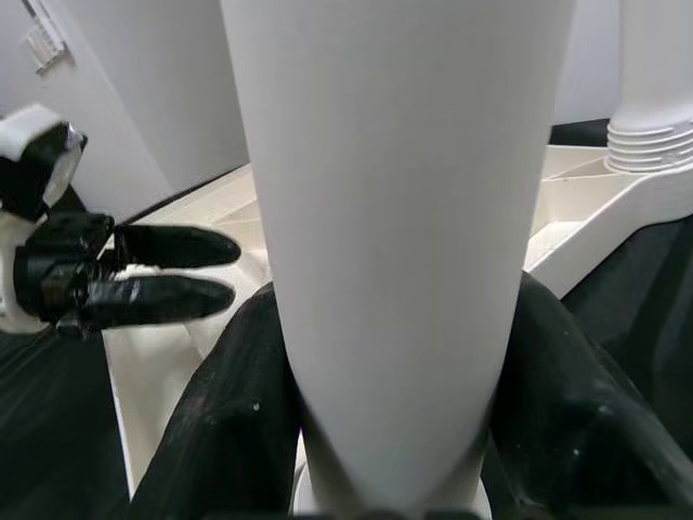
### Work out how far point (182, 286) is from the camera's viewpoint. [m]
approx. 0.238 meters

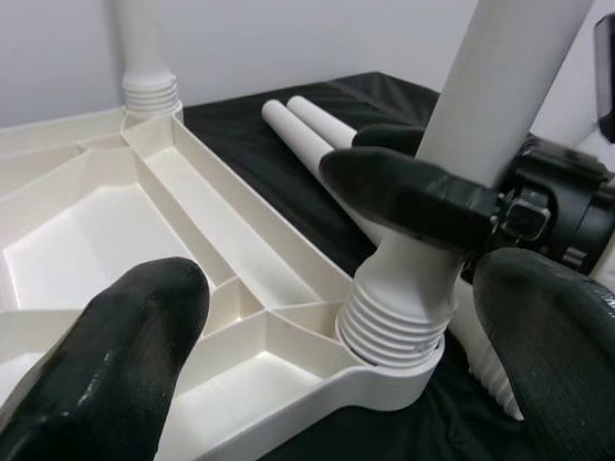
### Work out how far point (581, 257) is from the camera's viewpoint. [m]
approx. 0.150 meters

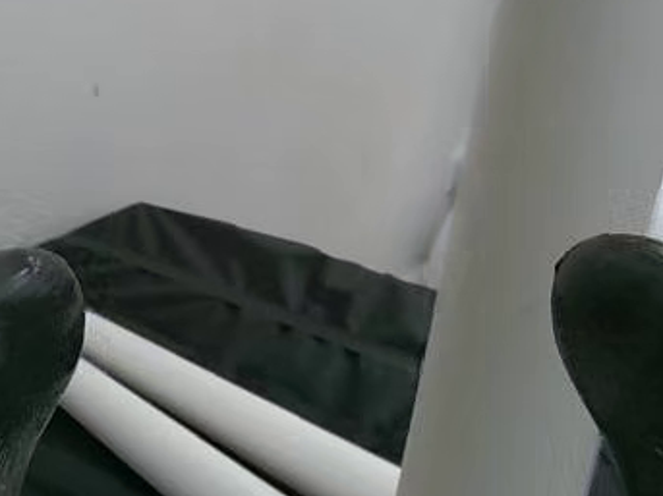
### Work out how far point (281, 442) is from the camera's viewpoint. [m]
approx. 0.374 meters

